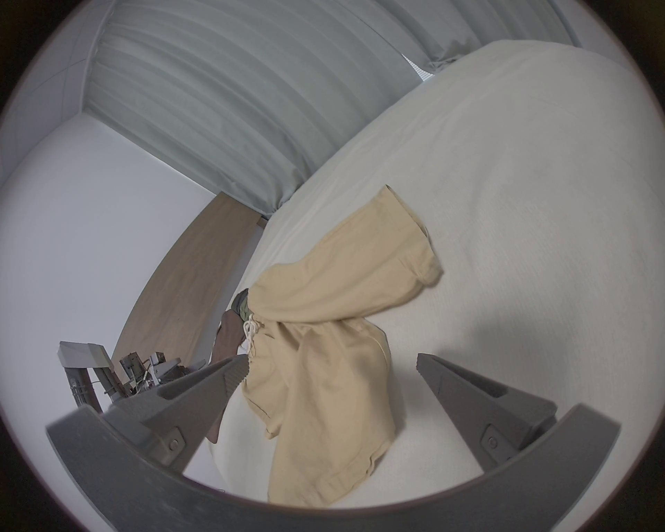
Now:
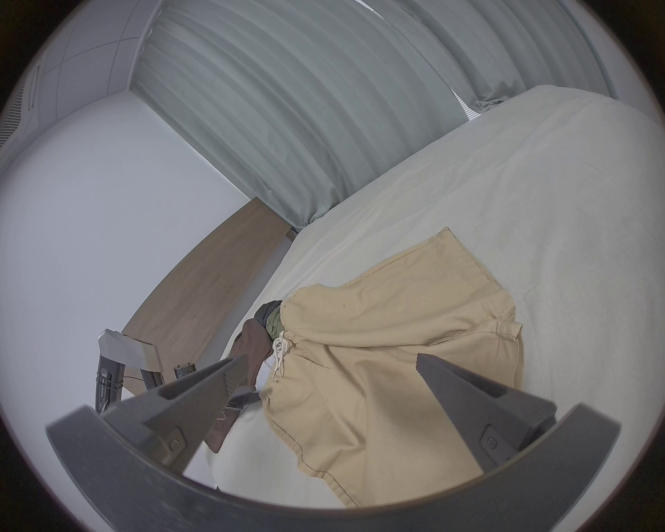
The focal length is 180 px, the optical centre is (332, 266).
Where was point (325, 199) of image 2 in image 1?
[289, 182]
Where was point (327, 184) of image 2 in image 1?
[288, 166]
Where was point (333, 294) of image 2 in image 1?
[286, 270]
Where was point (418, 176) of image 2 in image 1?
[370, 143]
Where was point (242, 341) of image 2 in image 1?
[222, 333]
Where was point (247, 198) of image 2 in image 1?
[213, 194]
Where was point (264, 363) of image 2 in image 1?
[240, 347]
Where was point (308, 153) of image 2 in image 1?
[264, 138]
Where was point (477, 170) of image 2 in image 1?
[422, 126]
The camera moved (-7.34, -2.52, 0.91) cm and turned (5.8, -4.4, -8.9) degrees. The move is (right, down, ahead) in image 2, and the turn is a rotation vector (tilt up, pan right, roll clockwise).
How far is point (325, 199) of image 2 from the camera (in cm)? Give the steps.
Same point in image 1: (289, 182)
Lens distortion: too large to triangulate
Estimated depth ≈ 123.1 cm
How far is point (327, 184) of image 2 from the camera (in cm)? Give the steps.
Same point in image 1: (288, 166)
Lens distortion: too large to triangulate
Estimated depth ≈ 113.4 cm
